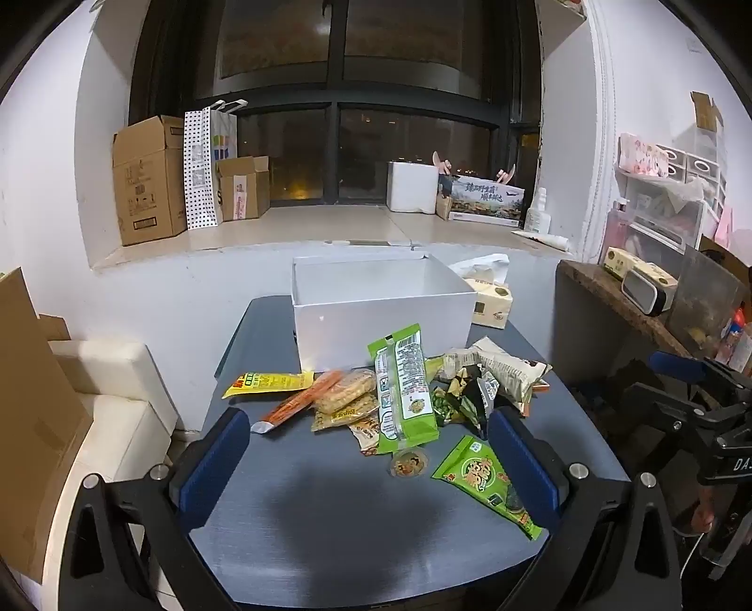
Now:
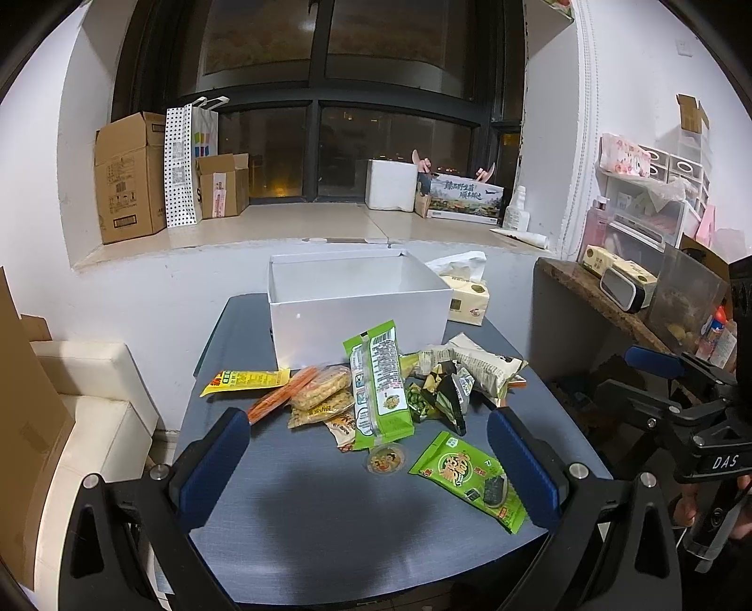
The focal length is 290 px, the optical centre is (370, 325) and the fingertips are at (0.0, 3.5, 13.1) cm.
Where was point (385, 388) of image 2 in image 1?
[410, 391]
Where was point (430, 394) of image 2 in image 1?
[455, 398]
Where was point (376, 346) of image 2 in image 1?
[401, 350]
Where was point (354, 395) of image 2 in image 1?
[378, 399]
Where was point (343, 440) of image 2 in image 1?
[367, 443]
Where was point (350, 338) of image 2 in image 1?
[375, 341]
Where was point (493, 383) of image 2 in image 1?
[517, 387]
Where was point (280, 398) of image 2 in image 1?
[304, 401]
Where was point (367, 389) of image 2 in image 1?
[392, 393]
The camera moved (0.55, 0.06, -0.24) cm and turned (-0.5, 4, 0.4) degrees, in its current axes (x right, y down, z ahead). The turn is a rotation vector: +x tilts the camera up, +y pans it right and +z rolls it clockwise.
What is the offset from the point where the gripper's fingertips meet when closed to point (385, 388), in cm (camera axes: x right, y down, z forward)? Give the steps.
Same point in image 1: (410, 391)
Lens distortion: small
With the camera's turn undone = (410, 391) rotated by (0.5, -4, -0.4) degrees = (390, 388)
Parallax in x = 390 - 385 = 5 px, too small to triangulate
Depth by eye ≈ 32.1 cm
Right of the camera = (x - centre x) * depth / focal length = (385 - 370) * 32.1 / 290 = 1.7 cm
Down from the camera = (y - centre y) * depth / focal length = (388 - 325) * 32.1 / 290 = 7.0 cm
From the fingertips = (right, down, depth) - fingertips = (1.7, 7.0, 32.1) - (0.0, 3.5, 13.1) = (1.7, 3.5, 19.0) cm
Between the fingers? no
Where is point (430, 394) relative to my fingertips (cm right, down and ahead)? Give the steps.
Same point in image 1: (455, 398)
Lens distortion: small
With the camera's turn undone = (455, 398) rotated by (0.5, -4, -0.4) degrees = (434, 394)
Parallax in x = 434 - 430 = 4 px, too small to triangulate
Depth by eye ≈ 34.2 cm
Right of the camera ≈ 7.3 cm
Down from the camera ≈ 8.4 cm
From the fingertips = (right, down, depth) - fingertips = (7.3, 8.4, 34.2) - (0.0, 3.5, 13.1) = (7.3, 4.9, 21.1) cm
Between the fingers? no
